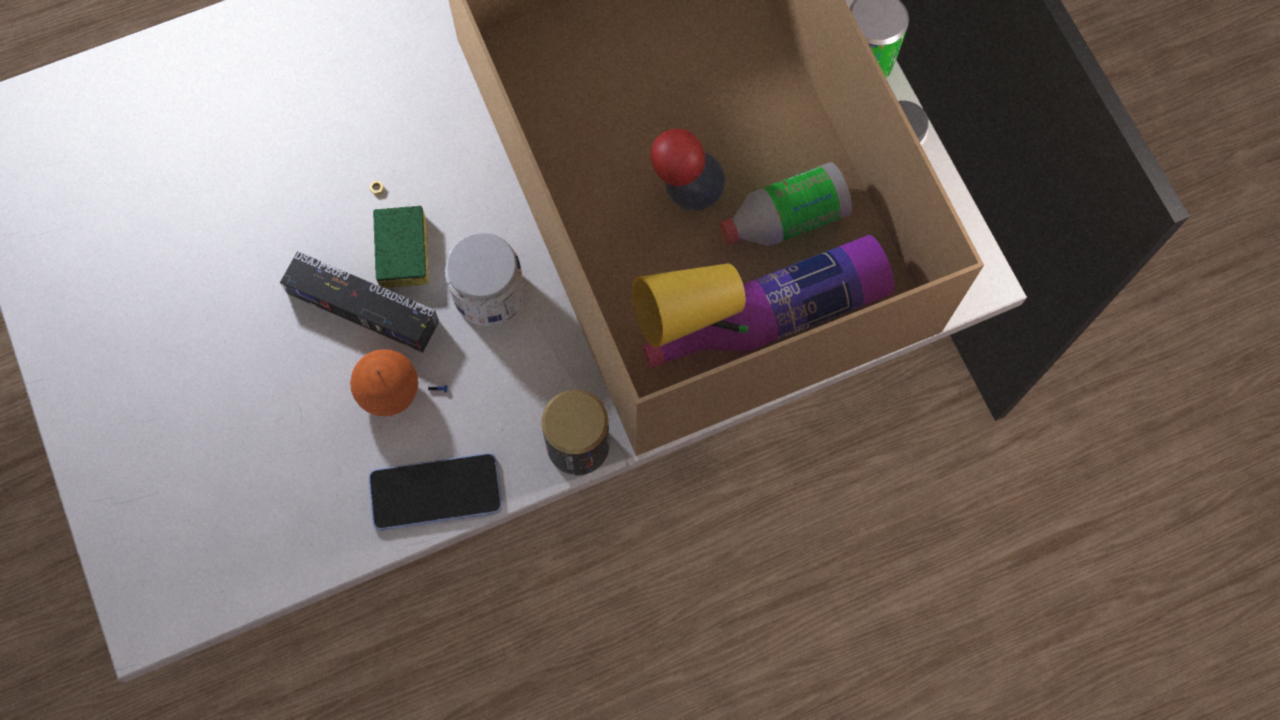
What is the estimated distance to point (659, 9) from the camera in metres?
1.863

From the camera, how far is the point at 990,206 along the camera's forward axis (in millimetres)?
2152

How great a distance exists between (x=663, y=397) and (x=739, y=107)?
1.633 ft

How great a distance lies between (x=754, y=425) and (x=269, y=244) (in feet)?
3.308

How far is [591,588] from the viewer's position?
239.9cm

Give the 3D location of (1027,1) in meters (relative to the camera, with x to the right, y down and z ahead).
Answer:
(0.485, -0.449, 1.796)

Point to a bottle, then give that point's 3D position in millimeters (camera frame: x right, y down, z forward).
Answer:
[790,207], at (179, -181, 1706)

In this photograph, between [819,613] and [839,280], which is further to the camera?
[819,613]

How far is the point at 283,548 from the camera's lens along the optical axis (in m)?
1.648

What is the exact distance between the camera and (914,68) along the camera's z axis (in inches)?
87.45

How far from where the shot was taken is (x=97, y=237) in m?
1.765

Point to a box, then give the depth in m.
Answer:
(360, 301), 1.698 m

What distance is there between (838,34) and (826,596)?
106.5 cm

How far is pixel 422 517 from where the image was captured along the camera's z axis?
1.652 m

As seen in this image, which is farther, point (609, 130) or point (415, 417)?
point (609, 130)

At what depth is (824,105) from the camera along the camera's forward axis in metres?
1.817

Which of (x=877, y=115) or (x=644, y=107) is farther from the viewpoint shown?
(x=644, y=107)

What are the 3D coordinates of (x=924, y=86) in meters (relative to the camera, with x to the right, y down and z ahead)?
(0.438, -0.421, 2.212)

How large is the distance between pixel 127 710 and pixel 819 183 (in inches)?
56.96
